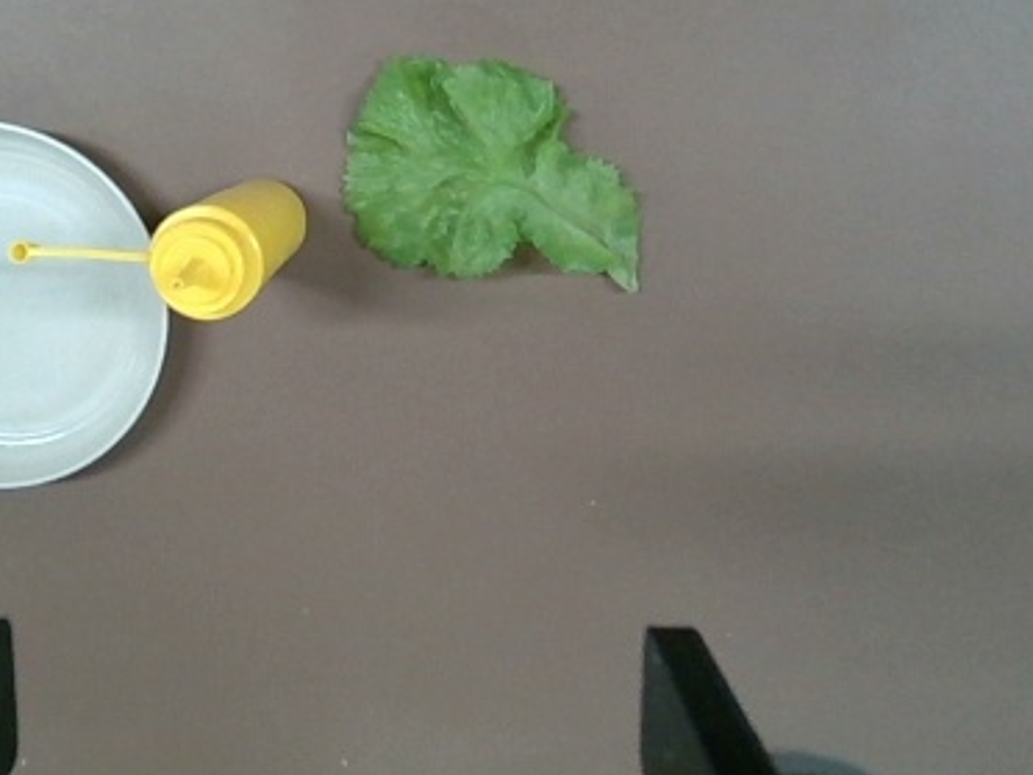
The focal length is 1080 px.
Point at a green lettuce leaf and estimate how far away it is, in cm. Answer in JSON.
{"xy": [467, 173], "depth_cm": 55.3}
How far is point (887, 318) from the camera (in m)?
0.57
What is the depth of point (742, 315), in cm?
57.0
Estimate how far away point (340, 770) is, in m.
0.62
